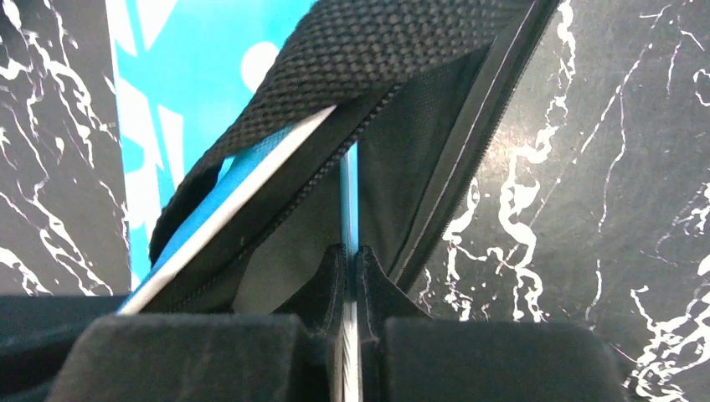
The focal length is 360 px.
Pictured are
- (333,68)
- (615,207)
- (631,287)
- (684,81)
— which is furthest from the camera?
(631,287)

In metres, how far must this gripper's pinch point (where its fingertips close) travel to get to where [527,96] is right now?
0.14

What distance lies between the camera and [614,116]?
206mm

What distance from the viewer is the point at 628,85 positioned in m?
0.20

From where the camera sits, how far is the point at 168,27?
0.20 meters

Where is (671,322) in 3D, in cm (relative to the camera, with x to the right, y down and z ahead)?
(23.4, 8.7, 26.5)

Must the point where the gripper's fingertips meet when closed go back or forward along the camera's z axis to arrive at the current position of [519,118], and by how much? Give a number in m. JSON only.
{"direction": "forward", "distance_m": 0.061}

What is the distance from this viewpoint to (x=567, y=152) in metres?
0.22

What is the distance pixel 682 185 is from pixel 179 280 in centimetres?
28.1

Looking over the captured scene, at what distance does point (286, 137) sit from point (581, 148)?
0.21 metres

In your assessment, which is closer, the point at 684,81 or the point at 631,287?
the point at 684,81

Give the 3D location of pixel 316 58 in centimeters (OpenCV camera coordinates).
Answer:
(-0.7, -2.6, 6.4)

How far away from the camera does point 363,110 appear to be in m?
0.07

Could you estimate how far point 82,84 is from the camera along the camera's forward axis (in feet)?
0.72

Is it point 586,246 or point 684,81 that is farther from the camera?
point 586,246

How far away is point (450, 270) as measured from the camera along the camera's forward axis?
0.850 feet

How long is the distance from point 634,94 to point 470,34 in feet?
0.65

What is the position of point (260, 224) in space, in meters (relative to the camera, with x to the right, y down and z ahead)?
(-0.021, 0.005, 0.082)

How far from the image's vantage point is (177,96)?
21.5 centimetres

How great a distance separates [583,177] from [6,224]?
408 millimetres

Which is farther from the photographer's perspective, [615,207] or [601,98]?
[615,207]

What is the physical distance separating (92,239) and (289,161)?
0.904ft

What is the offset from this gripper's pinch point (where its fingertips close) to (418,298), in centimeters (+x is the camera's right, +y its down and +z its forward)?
(4.9, 5.0, 12.2)

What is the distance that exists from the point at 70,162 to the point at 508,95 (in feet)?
0.93

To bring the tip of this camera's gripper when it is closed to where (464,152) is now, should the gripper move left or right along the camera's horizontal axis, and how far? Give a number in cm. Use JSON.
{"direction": "right", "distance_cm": 6.9}

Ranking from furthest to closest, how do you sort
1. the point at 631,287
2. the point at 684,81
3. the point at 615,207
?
the point at 631,287 > the point at 615,207 > the point at 684,81

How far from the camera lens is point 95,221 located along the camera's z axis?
0.860ft
